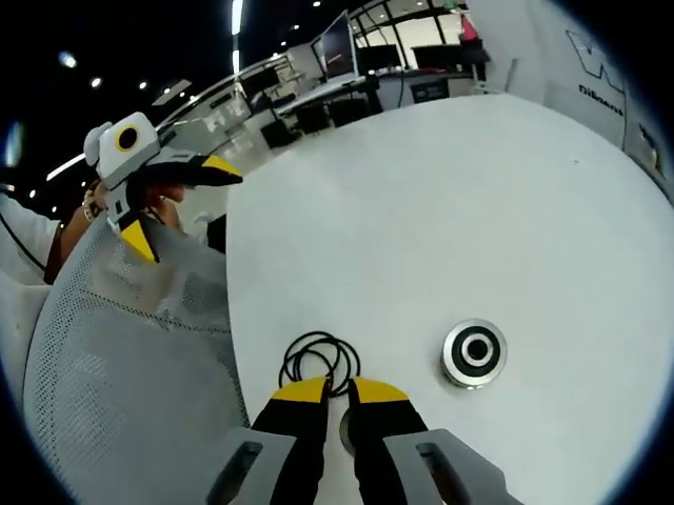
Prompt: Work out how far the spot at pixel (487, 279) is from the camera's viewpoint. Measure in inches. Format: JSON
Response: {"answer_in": 5.7}

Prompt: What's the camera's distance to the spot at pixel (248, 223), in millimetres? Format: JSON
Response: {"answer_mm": 309}

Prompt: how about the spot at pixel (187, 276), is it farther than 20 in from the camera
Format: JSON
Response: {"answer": false}

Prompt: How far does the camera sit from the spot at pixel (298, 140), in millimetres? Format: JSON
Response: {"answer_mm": 2941}

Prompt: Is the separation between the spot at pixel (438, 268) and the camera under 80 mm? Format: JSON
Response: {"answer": false}

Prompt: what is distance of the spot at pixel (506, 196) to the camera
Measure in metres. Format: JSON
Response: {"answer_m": 0.190}

